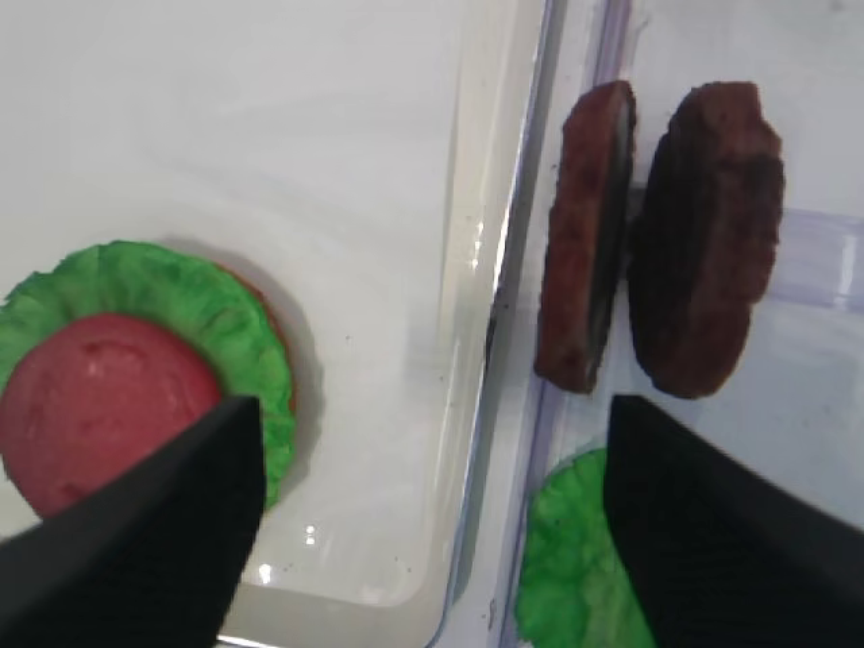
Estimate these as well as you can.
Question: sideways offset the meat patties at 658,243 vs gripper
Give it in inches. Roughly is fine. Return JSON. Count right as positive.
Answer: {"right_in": 3}

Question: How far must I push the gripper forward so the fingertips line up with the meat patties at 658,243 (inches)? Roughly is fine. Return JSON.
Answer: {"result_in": 4}

